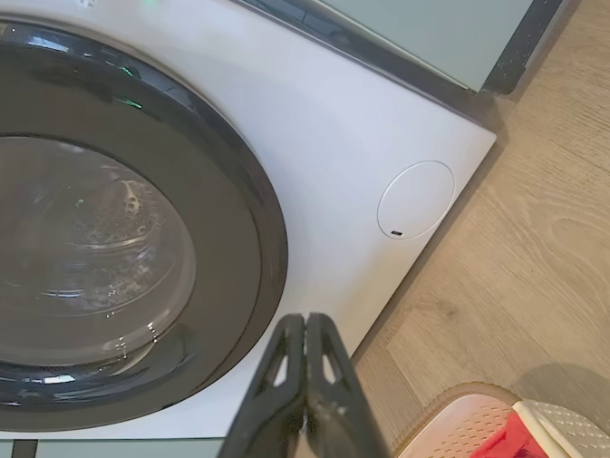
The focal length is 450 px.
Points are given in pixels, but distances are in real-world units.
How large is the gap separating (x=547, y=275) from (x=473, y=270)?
10.0 centimetres

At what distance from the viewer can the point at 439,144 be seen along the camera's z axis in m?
0.543

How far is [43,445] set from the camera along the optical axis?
0.611 meters

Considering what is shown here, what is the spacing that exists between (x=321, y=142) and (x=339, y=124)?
0.027m

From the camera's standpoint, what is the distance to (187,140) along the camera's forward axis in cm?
40.0

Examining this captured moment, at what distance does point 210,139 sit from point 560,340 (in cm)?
41.1

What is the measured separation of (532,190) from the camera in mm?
538

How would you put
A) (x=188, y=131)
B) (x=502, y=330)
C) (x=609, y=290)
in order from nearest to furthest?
(x=188, y=131), (x=609, y=290), (x=502, y=330)

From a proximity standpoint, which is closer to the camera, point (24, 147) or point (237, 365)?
point (24, 147)

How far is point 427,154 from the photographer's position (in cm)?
54.6

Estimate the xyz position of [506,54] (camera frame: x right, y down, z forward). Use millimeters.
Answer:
(231, -200, 524)

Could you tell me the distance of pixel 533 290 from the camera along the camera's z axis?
50.8 centimetres

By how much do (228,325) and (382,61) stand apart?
34.5cm

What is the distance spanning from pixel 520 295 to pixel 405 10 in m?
0.337

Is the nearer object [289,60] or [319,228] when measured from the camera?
[289,60]

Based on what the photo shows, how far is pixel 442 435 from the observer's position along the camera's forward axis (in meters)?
0.432

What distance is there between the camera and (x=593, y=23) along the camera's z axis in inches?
20.60

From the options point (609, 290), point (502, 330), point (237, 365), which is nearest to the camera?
point (609, 290)

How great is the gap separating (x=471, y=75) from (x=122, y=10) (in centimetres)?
37.1

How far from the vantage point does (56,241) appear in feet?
1.560

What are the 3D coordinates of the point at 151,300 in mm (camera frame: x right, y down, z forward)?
(-186, 87, 539)

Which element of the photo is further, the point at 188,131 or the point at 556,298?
the point at 556,298

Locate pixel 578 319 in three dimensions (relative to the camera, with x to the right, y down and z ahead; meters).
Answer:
(0.282, 0.093, 0.457)
